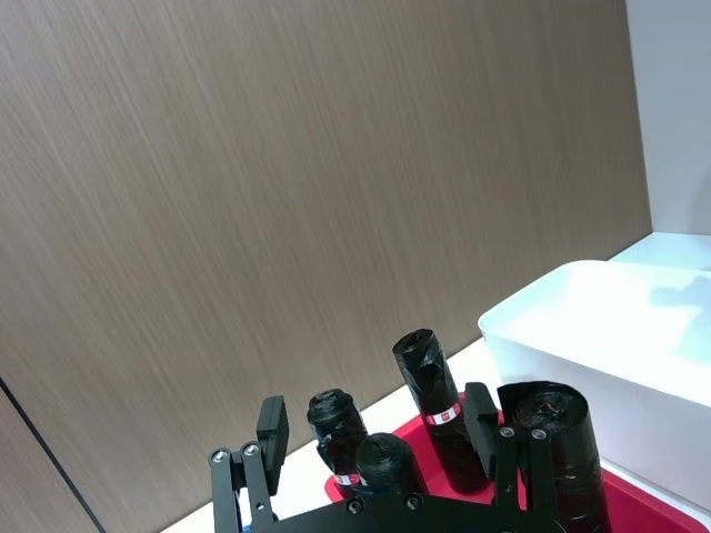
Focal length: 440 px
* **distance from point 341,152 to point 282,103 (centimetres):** 9
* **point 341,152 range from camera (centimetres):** 56
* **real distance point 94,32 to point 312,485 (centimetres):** 55
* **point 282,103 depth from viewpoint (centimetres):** 52
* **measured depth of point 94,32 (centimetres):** 43
